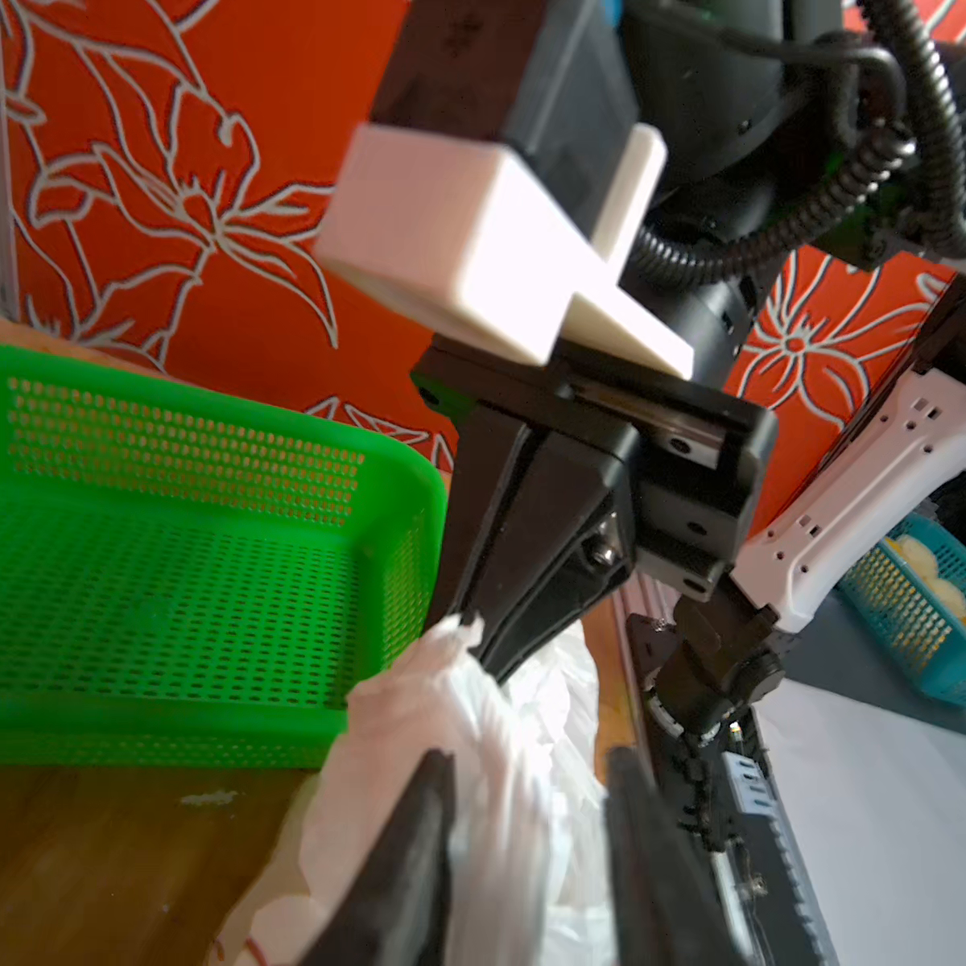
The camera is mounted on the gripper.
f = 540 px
Question: Hey, is the green basket at pixel (x=73, y=561) within 100 cm of your fingertips right now? Yes or no?
Answer: yes

Question: Tell me the distance from the viewpoint to the plastic bag at pixel (x=530, y=840). In centimetres, please. A rough figure will do. Tell me briefly.
Answer: About 9 cm from the camera.

